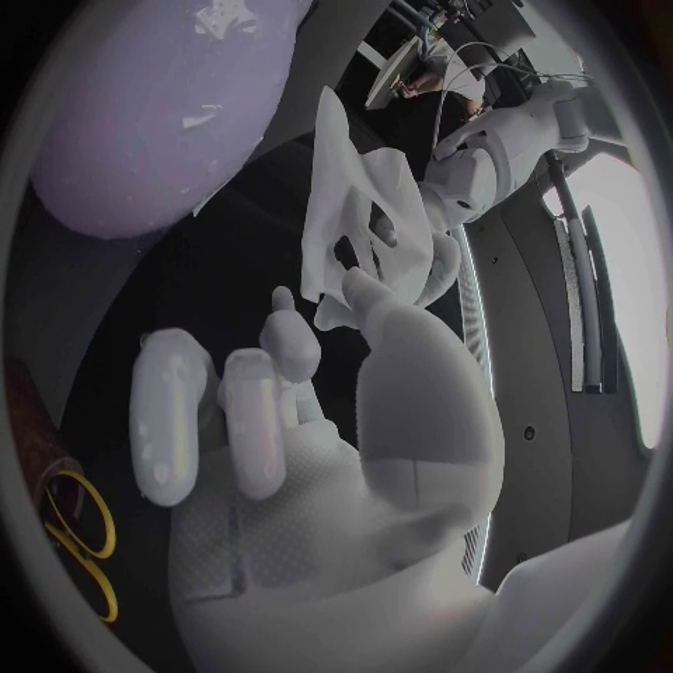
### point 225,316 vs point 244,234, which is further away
point 244,234

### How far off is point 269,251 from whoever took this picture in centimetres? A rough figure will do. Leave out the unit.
65

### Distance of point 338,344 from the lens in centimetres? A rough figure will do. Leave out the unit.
71

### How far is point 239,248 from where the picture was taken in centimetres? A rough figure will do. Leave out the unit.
58

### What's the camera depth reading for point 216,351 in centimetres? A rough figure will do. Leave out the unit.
48

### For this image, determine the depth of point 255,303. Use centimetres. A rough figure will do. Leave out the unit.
58

